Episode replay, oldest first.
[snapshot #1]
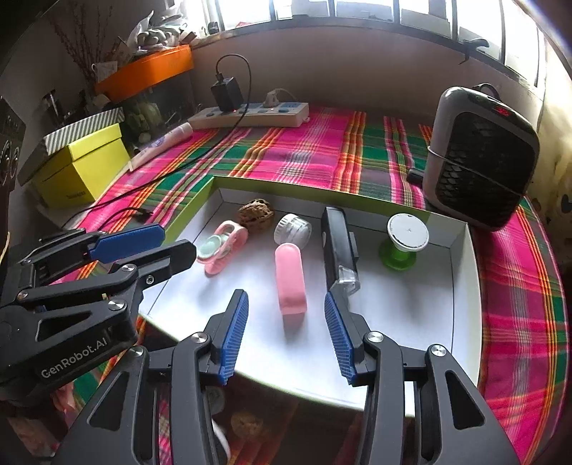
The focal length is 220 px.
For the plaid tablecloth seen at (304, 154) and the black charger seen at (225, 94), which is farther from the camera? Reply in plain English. The more distant is the black charger.
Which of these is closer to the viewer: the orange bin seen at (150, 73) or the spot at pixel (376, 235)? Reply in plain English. The spot at pixel (376, 235).
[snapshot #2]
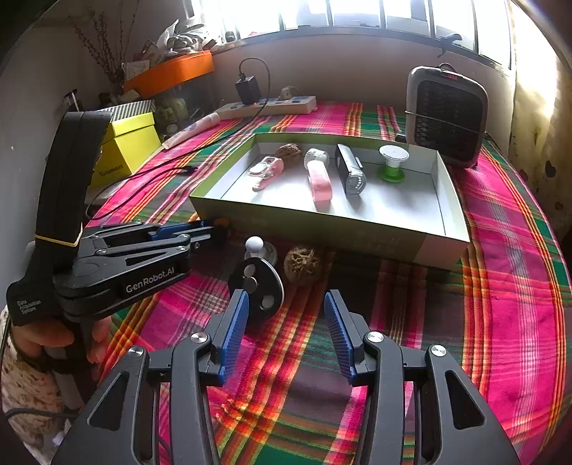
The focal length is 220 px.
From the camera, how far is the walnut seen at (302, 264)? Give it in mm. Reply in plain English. Its depth is about 143 mm.
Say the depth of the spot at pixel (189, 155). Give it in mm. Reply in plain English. Close to 358 mm.
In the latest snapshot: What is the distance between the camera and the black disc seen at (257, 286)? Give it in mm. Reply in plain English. It's 141 mm away.
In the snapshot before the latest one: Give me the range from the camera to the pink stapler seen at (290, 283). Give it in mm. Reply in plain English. It's roughly 137 mm from the lens.
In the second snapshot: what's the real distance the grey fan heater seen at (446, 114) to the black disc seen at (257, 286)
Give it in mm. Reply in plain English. I'd say 293 mm.
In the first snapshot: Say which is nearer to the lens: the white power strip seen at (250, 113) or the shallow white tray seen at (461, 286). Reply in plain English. The shallow white tray is the nearer one.
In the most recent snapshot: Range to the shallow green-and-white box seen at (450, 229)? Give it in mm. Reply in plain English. 152 mm from the camera.
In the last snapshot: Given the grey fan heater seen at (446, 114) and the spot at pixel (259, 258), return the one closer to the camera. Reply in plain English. Going with the spot at pixel (259, 258).
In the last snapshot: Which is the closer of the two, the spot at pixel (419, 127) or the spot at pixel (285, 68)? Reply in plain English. The spot at pixel (419, 127) is nearer.
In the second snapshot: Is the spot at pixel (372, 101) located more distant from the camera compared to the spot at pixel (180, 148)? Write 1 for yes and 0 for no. 1
